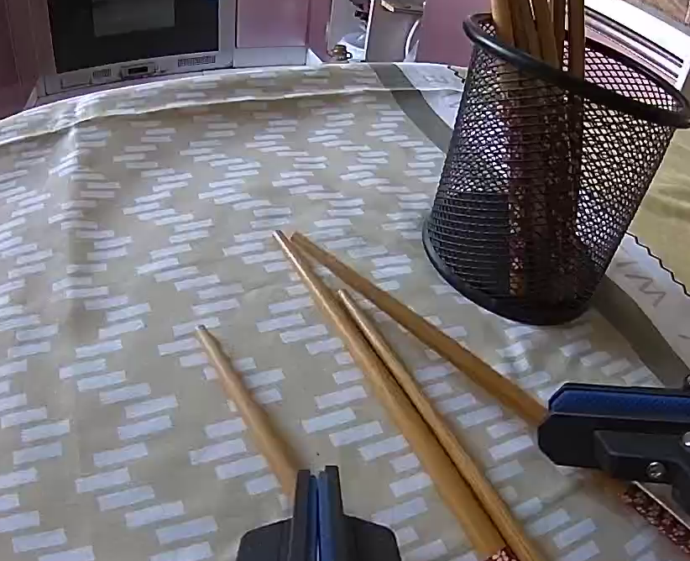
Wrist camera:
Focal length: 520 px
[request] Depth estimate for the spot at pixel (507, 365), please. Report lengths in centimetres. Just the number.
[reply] 17.6
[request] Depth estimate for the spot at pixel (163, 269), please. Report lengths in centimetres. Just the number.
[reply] 19.0
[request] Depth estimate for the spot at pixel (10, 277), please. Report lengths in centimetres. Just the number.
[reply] 17.5
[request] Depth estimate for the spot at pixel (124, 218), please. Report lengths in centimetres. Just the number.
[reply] 21.1
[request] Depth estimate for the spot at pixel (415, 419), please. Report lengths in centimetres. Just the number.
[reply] 15.2
